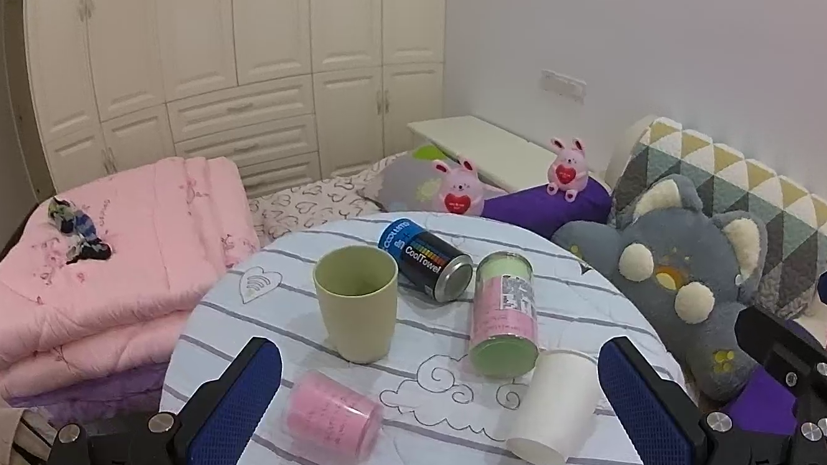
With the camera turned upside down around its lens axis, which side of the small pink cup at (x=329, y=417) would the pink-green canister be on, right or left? left
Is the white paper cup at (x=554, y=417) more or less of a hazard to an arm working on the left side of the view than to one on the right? less
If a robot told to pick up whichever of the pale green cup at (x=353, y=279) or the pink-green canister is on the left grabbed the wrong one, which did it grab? the pink-green canister
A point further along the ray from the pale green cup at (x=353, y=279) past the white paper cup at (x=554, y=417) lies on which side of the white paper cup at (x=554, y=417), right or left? right
